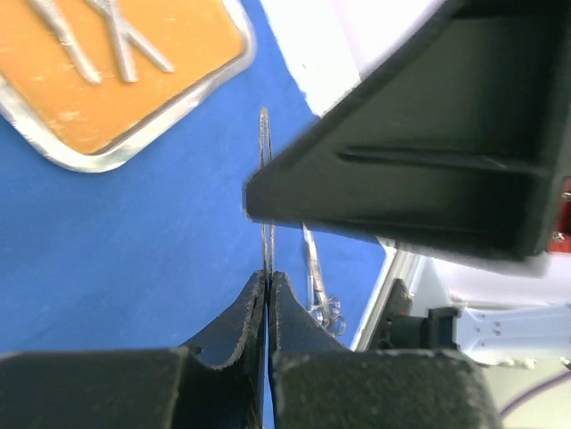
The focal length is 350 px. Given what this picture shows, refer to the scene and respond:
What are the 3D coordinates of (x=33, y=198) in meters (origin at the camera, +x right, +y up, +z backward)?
(-0.168, 0.012, -0.224)

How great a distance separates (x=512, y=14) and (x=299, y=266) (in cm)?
36.2

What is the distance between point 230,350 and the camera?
0.231ft

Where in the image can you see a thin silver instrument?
(265, 143)

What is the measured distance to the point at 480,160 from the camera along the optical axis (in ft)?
0.281

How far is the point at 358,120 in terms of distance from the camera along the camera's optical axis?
94 mm

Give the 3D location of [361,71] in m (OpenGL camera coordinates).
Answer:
(0.127, 0.262, -0.625)

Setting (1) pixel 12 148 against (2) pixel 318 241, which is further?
(2) pixel 318 241

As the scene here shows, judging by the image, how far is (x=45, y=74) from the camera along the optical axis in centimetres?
23.4

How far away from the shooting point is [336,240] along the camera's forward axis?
1.613ft

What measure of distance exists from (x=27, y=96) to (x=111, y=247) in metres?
0.112

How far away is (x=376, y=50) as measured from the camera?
59.9 cm

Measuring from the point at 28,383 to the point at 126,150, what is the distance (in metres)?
0.265

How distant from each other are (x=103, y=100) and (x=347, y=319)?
394 millimetres

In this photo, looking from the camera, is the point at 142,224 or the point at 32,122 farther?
the point at 142,224

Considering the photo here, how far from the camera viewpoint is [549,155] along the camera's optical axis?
7.5cm

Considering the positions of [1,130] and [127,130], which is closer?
[1,130]

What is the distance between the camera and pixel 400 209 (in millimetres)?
98
